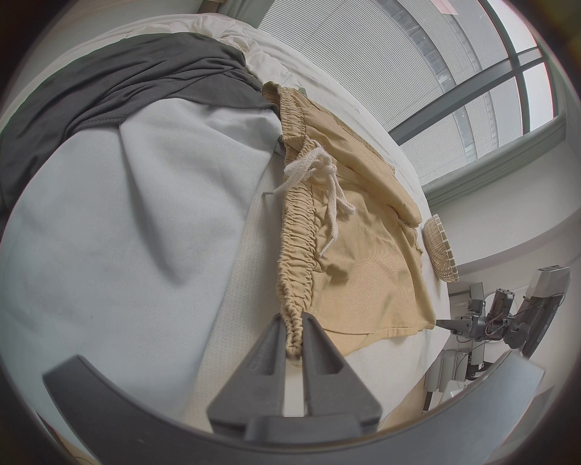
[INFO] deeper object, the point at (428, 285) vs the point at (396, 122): The point at (396, 122).
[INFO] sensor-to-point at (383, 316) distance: 180 mm.
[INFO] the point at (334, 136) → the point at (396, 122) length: 1449 mm.
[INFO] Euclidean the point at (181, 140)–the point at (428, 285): 608 mm.
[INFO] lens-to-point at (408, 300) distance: 233 mm.
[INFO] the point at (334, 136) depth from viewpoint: 164 mm.
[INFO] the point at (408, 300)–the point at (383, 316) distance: 107 mm.
